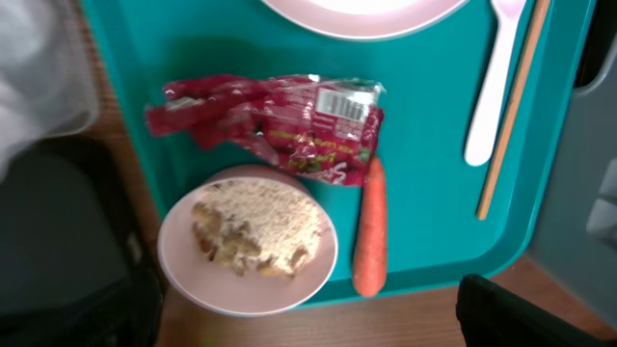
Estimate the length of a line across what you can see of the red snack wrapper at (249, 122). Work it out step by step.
True size ≈ 14.1 cm
Edges: (145, 113), (377, 134)
Size in pixels = √((377 - 145)² + (134 - 113)²) = 233 px
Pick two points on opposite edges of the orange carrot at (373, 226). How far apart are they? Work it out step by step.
True size ≈ 2.2 cm
Edges: (359, 226), (387, 226)
Size in pixels = 387 - 359 = 28 px
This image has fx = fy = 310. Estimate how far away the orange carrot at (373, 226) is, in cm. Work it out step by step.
Distance = focal length × true size / size in pixels = 310 × 2.2 / 28 = 24.4 cm
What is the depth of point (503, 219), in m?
0.28
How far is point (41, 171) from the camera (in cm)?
18.5
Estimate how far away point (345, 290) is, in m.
0.29
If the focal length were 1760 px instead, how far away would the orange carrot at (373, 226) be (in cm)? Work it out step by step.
Distance = focal length × true size / size in pixels = 1760 × 2.2 / 28 = 138.3 cm
